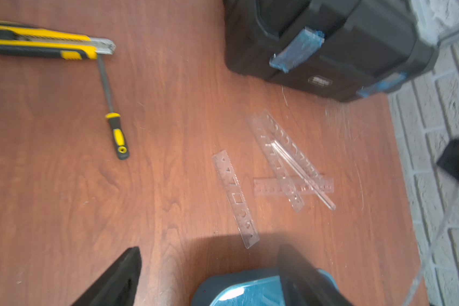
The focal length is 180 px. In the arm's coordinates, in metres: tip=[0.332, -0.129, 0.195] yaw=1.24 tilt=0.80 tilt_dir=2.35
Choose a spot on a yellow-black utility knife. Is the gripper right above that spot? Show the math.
Yellow-black utility knife: pixel (31, 40)
Spot straight below the gripper: (157, 213)
Gap right in the picture: about -0.169 m
Gap up in the picture: about 0.203 m
Picture right, in the arm's axes = (cos(yaw), sin(yaw)) = (cos(1.24), sin(1.24)) = (0.325, 0.946)
Picture up, in the arm's axes = (-sin(yaw), cos(yaw)) = (-0.946, 0.325)
Move = gap right * picture right + gap up * picture up = -0.169 * (0.325, 0.946) + 0.203 * (-0.946, 0.325) = (-0.247, -0.094) m
New position = tip + move = (0.332, -0.129) + (-0.247, -0.094) = (0.085, -0.223) m
Distance to move = sqrt((-0.247)^2 + (-0.094)^2) = 0.264 m
Lined up (within 0.02 m)? 0.264 >= 0.02, so no
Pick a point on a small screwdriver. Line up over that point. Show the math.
Small screwdriver: pixel (118, 133)
Spot straight below the gripper: (157, 213)
Gap right in the picture: about -0.060 m
Gap up in the picture: about 0.100 m
Picture right, in the arm's axes = (cos(yaw), sin(yaw)) = (cos(1.24), sin(1.24)) = (0.325, 0.946)
Picture up, in the arm's axes = (-sin(yaw), cos(yaw)) = (-0.946, 0.325)
Move = gap right * picture right + gap up * picture up = -0.060 * (0.325, 0.946) + 0.100 * (-0.946, 0.325) = (-0.114, -0.024) m
New position = tip + move = (0.332, -0.129) + (-0.114, -0.024) = (0.218, -0.153) m
Distance to move = sqrt((-0.114)^2 + (-0.024)^2) = 0.116 m
Lined up before the move (within 0.02 m)? 0.116 >= 0.02, so no
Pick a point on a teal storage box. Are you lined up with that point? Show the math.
Teal storage box: pixel (236, 288)
Spot straight below the gripper: (157, 213)
Gap right in the picture: about 0.095 m
Gap up in the picture: about -0.086 m
Picture right, in the arm's axes = (cos(yaw), sin(yaw)) = (cos(1.24), sin(1.24)) = (0.325, 0.946)
Picture up, in the arm's axes = (-sin(yaw), cos(yaw)) = (-0.946, 0.325)
Move = gap right * picture right + gap up * picture up = 0.095 * (0.325, 0.946) + (-0.086) * (-0.946, 0.325) = (0.112, 0.062) m
New position = tip + move = (0.332, -0.129) + (0.112, 0.062) = (0.444, -0.067) m
Distance to move = sqrt(0.112^2 + 0.062^2) = 0.128 m
Lined up (within 0.02 m)? 0.128 >= 0.02, so no
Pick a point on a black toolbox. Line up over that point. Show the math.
Black toolbox: pixel (320, 37)
Spot straight below the gripper: (157, 213)
Gap right in the picture: about 0.207 m
Gap up in the picture: about 0.240 m
Picture right, in the arm's axes = (cos(yaw), sin(yaw)) = (cos(1.24), sin(1.24)) = (0.325, 0.946)
Picture up, in the arm's axes = (-sin(yaw), cos(yaw)) = (-0.946, 0.325)
Move = gap right * picture right + gap up * picture up = 0.207 * (0.325, 0.946) + 0.240 * (-0.946, 0.325) = (-0.160, 0.274) m
New position = tip + move = (0.332, -0.129) + (-0.160, 0.274) = (0.172, 0.145) m
Distance to move = sqrt((-0.160)^2 + 0.274^2) = 0.317 m
Lined up before the move (within 0.02 m)? 0.317 >= 0.02, so no
